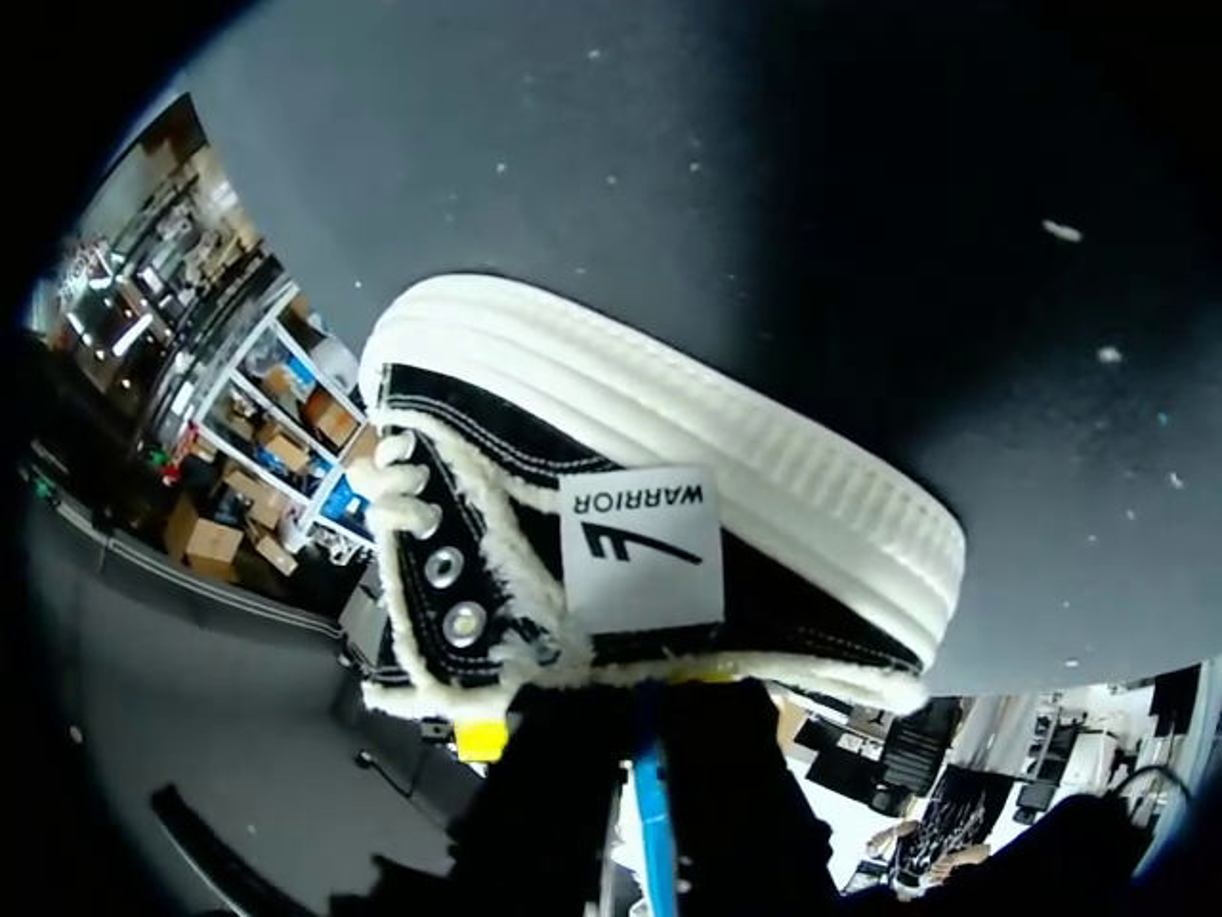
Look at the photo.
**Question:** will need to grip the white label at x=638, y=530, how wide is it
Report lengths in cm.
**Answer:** I'd estimate 3.5 cm.

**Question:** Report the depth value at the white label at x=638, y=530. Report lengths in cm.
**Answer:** Its depth is about 8.7 cm.

